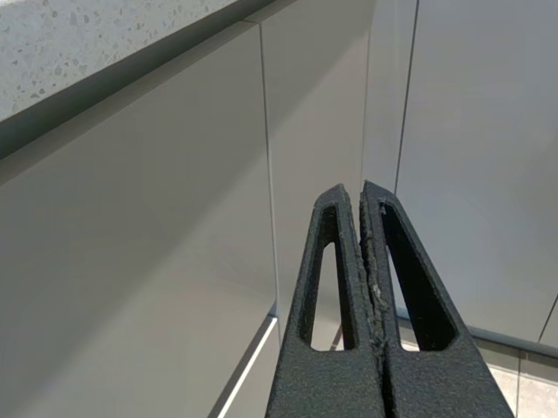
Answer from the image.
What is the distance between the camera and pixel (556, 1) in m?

Around 0.612 m

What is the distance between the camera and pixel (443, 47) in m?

Around 0.701 m

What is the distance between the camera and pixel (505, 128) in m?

Around 0.728 m

